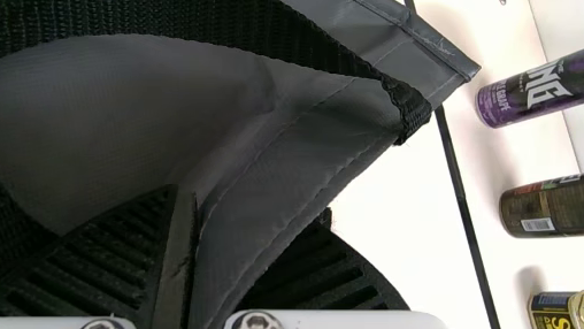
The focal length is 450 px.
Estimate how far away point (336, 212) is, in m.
0.414
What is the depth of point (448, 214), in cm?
49.2
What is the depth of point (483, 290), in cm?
49.0
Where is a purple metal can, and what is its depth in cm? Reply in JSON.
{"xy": [569, 82], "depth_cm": 47.8}
